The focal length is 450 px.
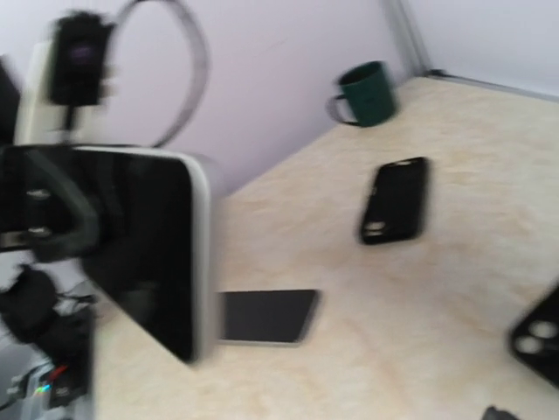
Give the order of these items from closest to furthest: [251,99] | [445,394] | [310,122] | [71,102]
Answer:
[71,102] < [445,394] < [251,99] < [310,122]

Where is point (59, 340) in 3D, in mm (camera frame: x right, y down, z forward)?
(-295, 178, 561)

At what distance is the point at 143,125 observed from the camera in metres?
0.725

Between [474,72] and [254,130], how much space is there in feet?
1.319

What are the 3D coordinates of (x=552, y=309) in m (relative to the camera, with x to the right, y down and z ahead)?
(0.221, 0.079, 0.317)

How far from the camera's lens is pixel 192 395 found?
434 millimetres

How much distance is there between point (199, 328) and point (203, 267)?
0.020 meters

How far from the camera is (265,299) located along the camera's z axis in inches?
19.37

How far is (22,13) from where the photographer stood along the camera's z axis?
1.946ft

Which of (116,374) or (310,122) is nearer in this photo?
(116,374)

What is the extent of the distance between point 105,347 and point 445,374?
45.2 centimetres

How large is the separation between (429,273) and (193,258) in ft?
1.115

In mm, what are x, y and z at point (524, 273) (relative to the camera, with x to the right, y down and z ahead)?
(221, 56, 362)

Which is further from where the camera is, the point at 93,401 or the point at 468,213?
the point at 93,401

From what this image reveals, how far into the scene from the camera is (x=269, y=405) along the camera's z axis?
15.06 inches

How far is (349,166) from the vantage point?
66.6 cm

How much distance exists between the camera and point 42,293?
21.00 inches

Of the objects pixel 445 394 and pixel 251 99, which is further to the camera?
pixel 251 99

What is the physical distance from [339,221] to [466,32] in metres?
0.399

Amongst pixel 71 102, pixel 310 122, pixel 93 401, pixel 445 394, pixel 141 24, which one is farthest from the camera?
pixel 310 122

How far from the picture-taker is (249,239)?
63.4 centimetres

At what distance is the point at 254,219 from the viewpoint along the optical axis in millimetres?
674

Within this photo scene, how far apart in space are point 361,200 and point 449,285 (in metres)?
0.206
